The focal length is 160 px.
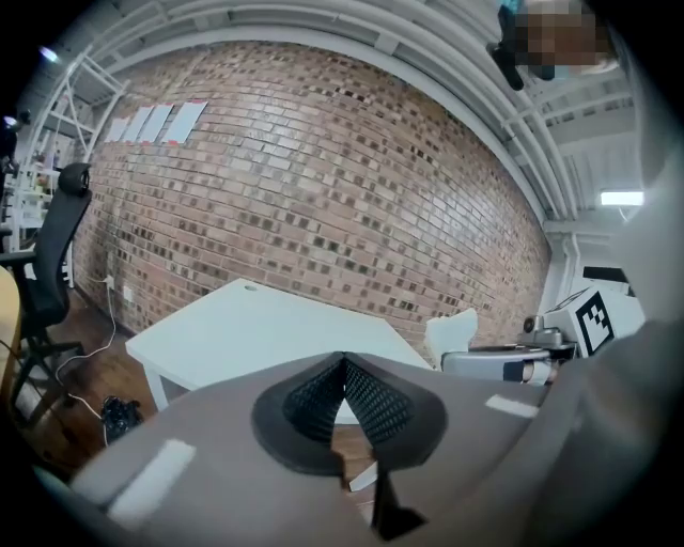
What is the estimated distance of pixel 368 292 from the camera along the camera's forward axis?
0.860 m

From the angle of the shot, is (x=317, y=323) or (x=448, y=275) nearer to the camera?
(x=317, y=323)

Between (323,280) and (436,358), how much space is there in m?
0.699

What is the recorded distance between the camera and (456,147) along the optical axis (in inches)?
32.87

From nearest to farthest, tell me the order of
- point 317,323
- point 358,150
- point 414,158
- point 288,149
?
1. point 317,323
2. point 288,149
3. point 358,150
4. point 414,158

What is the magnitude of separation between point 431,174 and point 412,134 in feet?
0.935

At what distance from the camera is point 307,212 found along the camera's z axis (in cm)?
73.5

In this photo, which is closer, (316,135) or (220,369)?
(220,369)

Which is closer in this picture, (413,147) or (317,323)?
(317,323)

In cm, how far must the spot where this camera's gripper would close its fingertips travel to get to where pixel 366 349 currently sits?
45.1

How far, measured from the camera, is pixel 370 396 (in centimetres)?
7.5

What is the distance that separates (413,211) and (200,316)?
1034 mm

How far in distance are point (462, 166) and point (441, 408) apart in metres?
1.415

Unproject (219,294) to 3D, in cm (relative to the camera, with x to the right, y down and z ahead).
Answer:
(-42.2, 7.8, 47.8)

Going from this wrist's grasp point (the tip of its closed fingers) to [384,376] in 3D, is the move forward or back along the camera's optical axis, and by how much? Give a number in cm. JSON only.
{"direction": "back", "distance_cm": 3.7}

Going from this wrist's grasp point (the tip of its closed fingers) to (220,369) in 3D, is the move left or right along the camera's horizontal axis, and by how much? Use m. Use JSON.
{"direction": "left", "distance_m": 0.227}

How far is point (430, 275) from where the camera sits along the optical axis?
927 millimetres

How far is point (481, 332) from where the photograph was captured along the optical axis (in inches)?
45.87

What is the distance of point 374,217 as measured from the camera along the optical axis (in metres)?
0.803

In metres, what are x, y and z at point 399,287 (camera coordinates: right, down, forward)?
(0.333, 0.092, 0.896)

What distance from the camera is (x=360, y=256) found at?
822mm

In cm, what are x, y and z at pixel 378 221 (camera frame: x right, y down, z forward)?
(19.6, -26.5, 81.1)

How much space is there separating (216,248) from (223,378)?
687 mm

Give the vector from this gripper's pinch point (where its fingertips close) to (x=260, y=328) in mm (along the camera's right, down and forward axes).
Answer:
(-234, 105, 299)

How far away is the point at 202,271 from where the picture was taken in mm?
671

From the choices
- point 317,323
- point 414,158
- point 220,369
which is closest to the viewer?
point 220,369

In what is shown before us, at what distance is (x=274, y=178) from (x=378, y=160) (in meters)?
0.554
